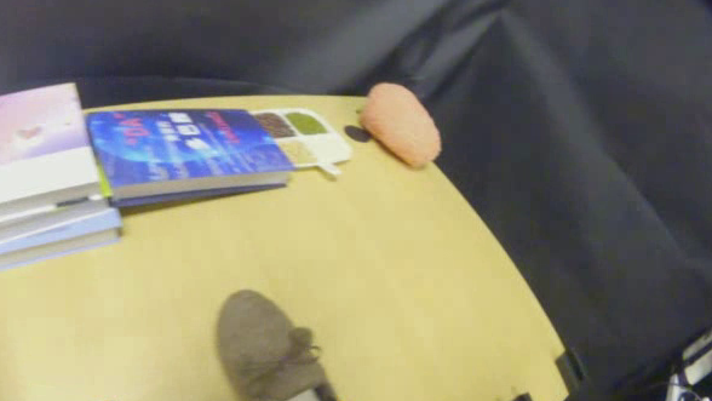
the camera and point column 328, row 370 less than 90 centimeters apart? Yes
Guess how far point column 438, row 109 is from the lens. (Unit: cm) 111.4
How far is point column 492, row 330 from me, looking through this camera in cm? 56.7
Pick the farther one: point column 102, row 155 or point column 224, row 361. point column 102, row 155
